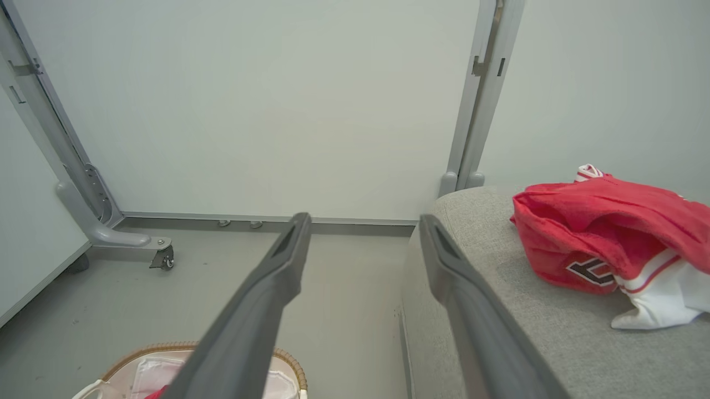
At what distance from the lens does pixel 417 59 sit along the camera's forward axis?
57.3 centimetres

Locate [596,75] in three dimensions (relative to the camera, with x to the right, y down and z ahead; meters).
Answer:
(0.519, -0.313, 0.560)

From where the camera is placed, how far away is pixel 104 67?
610 millimetres

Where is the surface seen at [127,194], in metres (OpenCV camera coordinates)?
(-0.704, -0.080, 0.822)

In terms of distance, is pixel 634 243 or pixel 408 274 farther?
pixel 408 274

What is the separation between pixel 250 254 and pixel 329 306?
0.318 metres

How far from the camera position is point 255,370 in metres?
0.066

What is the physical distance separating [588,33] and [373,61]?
0.438 m

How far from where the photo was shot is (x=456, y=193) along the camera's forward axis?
450 millimetres

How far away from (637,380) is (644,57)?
70.8cm

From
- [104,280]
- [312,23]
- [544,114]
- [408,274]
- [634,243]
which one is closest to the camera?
[634,243]

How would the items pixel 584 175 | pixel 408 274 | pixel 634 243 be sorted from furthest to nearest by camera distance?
pixel 408 274
pixel 584 175
pixel 634 243

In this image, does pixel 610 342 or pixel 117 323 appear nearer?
pixel 610 342

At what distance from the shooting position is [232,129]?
68.5 cm

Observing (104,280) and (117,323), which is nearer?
(117,323)

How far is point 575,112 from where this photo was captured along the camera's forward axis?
0.608 metres

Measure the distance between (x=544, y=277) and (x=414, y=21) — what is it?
537 mm

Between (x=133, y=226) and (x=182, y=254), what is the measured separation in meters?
0.248

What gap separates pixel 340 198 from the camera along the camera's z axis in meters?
0.787

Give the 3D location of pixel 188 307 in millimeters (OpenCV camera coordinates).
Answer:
(-418, 221, 675)

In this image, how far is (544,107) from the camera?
0.607 m

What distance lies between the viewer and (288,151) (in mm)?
711

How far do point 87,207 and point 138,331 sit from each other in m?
0.378
